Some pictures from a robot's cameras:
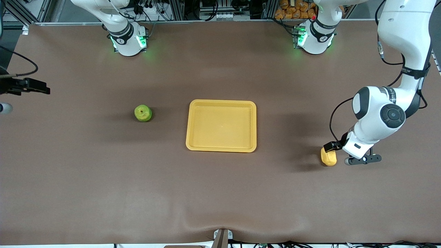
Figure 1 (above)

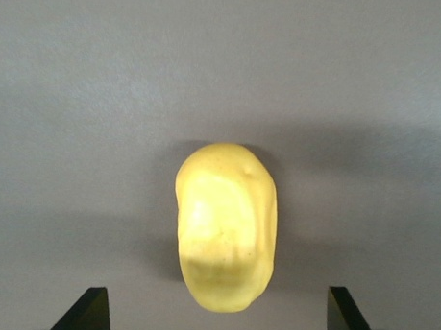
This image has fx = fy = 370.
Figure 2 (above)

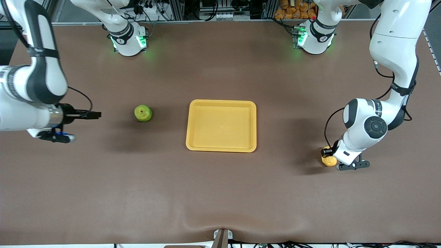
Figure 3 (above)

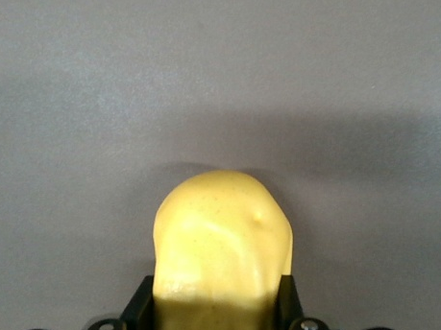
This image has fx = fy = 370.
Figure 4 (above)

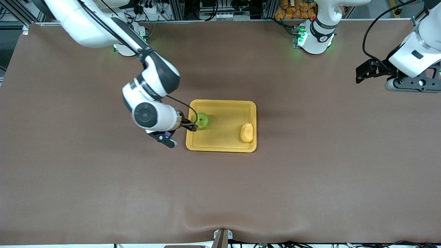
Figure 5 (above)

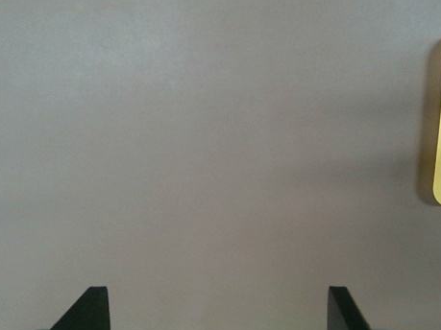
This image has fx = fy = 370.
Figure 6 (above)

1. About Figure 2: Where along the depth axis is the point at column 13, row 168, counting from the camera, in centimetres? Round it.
approximately 24 centimetres
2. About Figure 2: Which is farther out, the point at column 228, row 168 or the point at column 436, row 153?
the point at column 436, row 153
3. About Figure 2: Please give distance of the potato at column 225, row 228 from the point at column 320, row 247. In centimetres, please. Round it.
approximately 8 centimetres
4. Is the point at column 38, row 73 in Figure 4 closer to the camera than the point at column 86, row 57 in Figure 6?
yes
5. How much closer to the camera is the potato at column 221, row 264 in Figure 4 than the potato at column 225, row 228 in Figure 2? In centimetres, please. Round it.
6 centimetres
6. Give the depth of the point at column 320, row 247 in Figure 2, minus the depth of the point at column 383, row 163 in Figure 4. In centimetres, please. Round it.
7 centimetres
